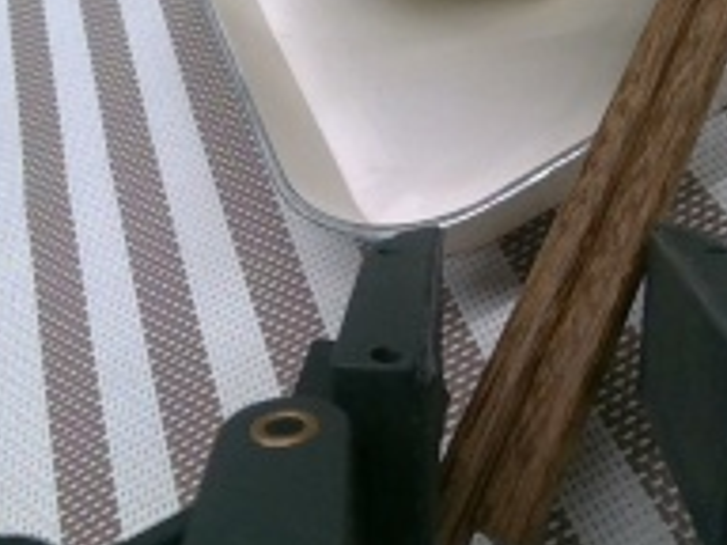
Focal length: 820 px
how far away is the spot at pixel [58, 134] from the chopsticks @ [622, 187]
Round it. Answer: 0.16 m
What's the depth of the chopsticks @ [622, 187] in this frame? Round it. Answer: 0.10 m
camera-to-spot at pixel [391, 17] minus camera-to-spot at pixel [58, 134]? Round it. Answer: -0.03 m
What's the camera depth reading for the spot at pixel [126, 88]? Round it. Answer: 0.21 m
